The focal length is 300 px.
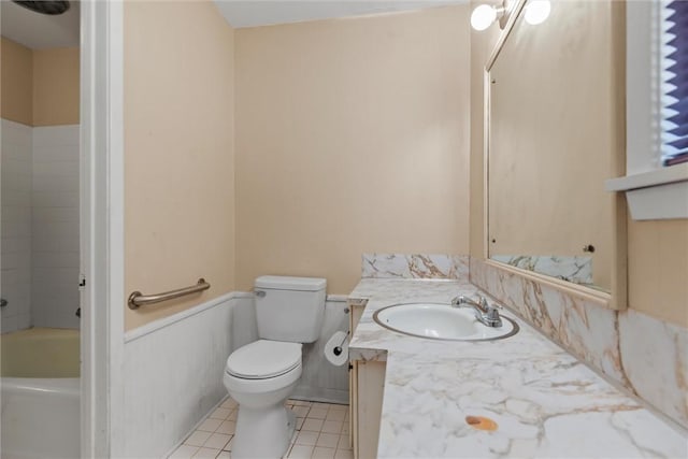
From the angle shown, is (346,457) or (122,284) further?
(346,457)

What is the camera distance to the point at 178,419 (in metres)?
1.46

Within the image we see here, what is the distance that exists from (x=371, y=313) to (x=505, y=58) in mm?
1185

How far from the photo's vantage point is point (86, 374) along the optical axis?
110 cm

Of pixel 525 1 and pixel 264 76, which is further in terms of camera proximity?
pixel 264 76

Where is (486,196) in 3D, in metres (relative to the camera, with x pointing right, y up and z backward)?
(0.71, 0.17, -1.50)

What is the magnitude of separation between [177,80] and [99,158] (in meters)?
0.63

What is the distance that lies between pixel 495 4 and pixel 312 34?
1079 millimetres

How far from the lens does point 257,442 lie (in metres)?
1.36

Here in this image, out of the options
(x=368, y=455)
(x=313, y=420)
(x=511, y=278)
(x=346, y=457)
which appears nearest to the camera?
(x=368, y=455)

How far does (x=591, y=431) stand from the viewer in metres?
0.44

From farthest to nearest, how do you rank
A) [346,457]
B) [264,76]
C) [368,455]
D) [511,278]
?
[264,76]
[346,457]
[511,278]
[368,455]

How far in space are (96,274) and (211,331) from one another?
0.78m

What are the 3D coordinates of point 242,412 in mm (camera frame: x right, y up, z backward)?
(-477, -859, -1412)

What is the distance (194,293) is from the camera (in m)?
1.59

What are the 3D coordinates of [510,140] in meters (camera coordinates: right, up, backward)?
(0.69, 0.37, -1.24)

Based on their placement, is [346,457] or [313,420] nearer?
[346,457]

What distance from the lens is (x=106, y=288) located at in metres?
1.11

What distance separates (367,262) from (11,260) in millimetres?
2228

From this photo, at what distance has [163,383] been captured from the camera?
1.37 meters

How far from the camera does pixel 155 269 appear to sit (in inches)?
53.0

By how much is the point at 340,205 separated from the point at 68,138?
1.84 metres

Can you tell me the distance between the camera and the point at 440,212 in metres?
1.79
